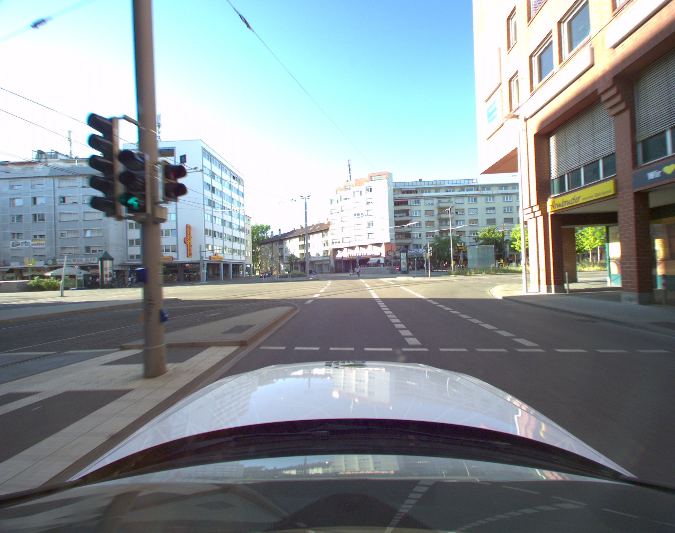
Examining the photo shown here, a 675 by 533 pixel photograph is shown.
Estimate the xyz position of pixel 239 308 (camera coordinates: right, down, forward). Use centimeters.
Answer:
(-425, 176, 1044)

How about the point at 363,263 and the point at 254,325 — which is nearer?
the point at 254,325

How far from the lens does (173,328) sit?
22.9 feet

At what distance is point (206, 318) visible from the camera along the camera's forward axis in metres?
8.29

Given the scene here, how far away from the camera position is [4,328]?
7.95 metres

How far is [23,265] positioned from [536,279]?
6719 centimetres

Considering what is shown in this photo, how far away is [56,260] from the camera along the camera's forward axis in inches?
1594

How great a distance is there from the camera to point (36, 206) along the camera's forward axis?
42236mm

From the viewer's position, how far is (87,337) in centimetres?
635

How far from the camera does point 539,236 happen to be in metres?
12.1

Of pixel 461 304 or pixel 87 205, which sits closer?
pixel 461 304

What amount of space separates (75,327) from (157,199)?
7082mm

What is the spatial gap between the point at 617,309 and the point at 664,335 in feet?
8.74

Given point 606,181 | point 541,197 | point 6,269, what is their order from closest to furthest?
point 606,181, point 541,197, point 6,269

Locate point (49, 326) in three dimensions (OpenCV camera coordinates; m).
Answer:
(-9.34, 1.94, 8.06)

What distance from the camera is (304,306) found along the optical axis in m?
10.4

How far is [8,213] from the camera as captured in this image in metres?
42.4

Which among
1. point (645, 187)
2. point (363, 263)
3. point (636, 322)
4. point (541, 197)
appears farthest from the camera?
point (363, 263)

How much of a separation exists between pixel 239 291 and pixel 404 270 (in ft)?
115

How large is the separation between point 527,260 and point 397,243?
52835mm

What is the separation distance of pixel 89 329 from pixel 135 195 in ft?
21.6

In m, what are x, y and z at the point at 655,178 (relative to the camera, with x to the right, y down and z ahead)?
(9.44, -2.58, 7.61)

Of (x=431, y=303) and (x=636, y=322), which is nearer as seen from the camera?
(x=636, y=322)
